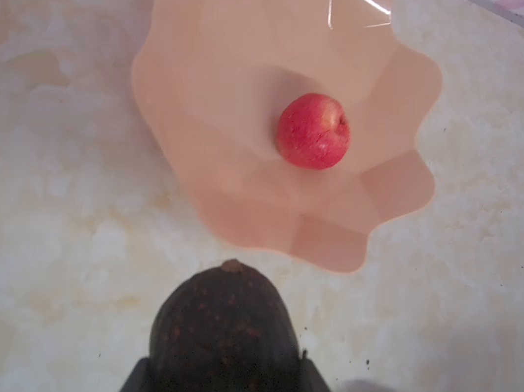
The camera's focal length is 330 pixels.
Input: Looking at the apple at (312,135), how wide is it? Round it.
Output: 6 cm.
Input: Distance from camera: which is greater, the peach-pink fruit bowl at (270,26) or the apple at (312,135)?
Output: The peach-pink fruit bowl.
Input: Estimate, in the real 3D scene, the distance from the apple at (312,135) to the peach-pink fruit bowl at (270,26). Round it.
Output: 11 cm.
